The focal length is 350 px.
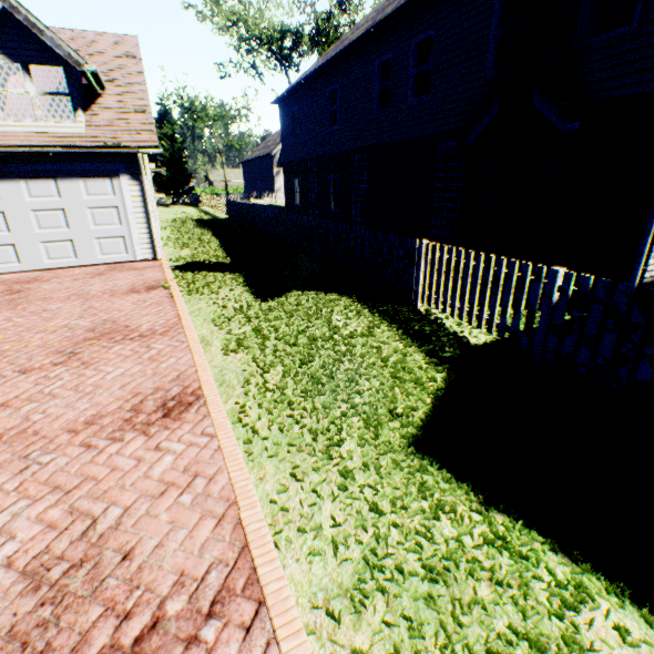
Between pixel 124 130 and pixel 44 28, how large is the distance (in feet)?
8.85

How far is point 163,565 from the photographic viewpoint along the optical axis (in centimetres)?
279

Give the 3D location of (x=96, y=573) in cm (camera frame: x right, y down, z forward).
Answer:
(-177, 189, 272)

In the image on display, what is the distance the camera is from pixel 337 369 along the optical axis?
5.22 metres

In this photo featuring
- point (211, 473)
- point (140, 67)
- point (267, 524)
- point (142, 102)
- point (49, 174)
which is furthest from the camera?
point (140, 67)

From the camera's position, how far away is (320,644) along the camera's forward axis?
244cm

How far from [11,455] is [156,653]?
2784mm

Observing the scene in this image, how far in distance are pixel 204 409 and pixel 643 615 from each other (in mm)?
4345

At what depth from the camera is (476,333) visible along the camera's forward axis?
6154 millimetres

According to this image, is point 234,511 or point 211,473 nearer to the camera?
point 234,511

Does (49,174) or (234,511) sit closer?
(234,511)

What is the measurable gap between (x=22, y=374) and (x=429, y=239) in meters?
10.3

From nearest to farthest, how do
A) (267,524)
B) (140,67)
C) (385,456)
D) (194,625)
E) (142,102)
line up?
1. (194,625)
2. (267,524)
3. (385,456)
4. (142,102)
5. (140,67)

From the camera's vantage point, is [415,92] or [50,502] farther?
[415,92]

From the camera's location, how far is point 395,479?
358 centimetres

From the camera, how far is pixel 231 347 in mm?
5986

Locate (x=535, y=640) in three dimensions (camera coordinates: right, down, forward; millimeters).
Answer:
(1416, 2123, 2505)

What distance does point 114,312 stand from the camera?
750cm

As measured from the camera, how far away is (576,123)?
5930 mm

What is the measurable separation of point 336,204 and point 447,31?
878 cm

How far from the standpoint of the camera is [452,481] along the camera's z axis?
3.57 meters

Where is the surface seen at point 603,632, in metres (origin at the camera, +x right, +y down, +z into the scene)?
(1.92, 2.12, 2.58)

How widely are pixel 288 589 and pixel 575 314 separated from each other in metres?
4.38
